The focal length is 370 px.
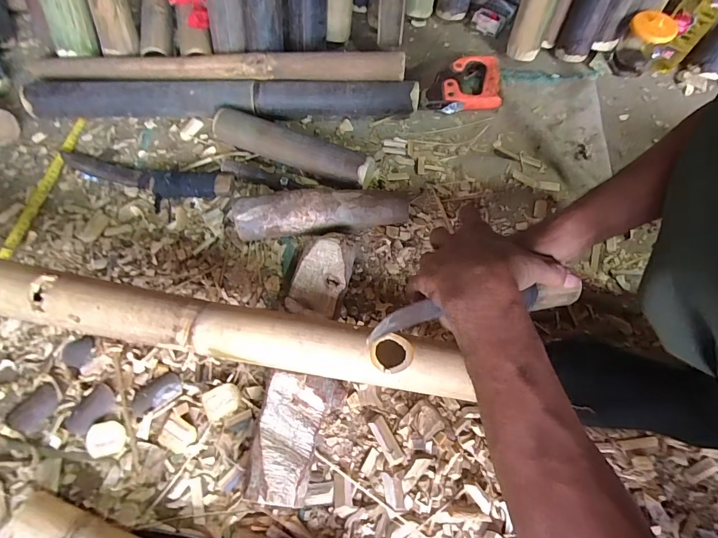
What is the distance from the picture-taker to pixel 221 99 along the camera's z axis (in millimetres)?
615

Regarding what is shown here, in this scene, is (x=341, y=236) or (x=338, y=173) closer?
(x=341, y=236)

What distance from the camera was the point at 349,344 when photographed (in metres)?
0.412

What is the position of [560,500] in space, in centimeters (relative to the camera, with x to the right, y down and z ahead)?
(10.9, 12.5, 20.2)

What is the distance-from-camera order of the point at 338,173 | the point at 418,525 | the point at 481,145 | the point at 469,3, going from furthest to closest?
1. the point at 469,3
2. the point at 481,145
3. the point at 338,173
4. the point at 418,525

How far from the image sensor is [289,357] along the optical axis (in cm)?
41.8

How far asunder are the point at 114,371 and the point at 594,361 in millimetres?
570

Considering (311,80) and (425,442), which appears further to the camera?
(311,80)

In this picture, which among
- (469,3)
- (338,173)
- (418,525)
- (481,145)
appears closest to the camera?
(418,525)

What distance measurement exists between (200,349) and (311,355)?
0.120 metres

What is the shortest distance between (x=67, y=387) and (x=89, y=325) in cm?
13.2

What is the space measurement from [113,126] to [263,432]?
0.581 m

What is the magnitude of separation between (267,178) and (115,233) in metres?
0.242

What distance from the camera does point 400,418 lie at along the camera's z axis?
1.551ft

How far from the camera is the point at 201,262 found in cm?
54.7

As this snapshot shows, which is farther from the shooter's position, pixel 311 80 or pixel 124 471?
pixel 311 80

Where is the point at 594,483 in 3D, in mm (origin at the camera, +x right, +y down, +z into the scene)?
(126, 115, 200)

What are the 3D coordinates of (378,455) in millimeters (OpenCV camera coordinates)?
(23, 225, 452)

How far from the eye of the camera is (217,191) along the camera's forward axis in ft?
1.900

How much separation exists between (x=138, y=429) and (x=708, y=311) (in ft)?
1.856

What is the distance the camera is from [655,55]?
0.688 metres

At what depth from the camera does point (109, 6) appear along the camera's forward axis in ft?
2.029

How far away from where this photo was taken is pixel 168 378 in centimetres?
47.6
